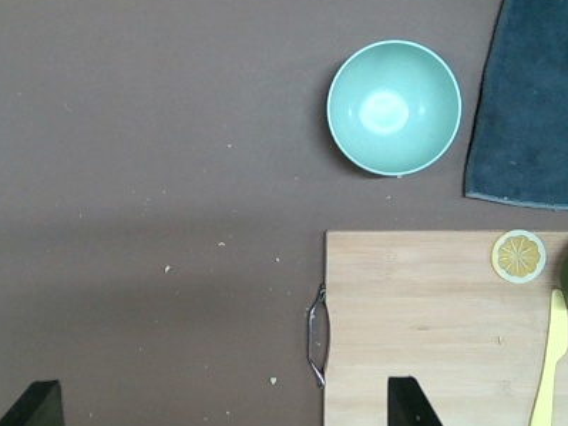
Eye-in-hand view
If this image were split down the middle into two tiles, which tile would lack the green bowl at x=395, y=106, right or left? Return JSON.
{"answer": "left"}
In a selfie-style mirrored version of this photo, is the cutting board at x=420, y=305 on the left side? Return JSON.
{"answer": "yes"}
